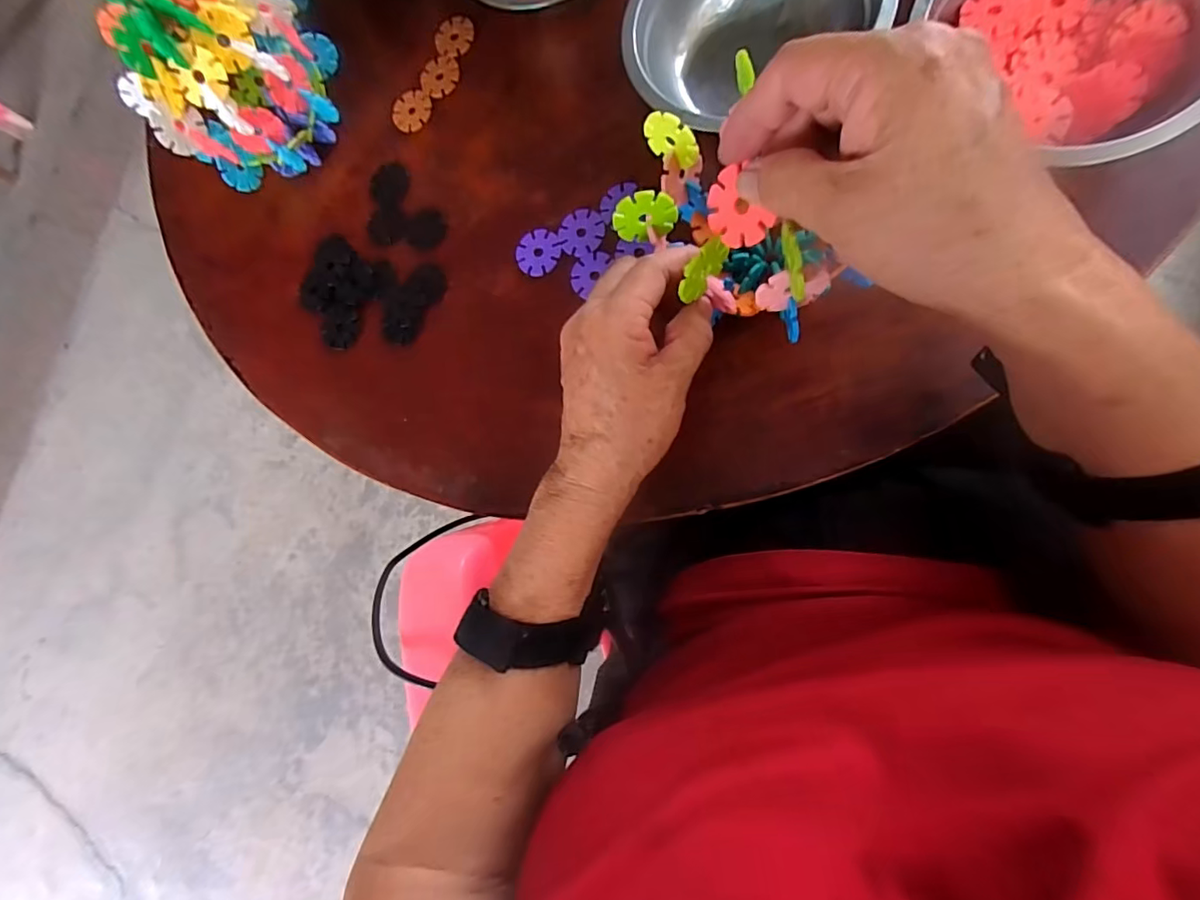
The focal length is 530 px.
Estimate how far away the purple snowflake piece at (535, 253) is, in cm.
36.0
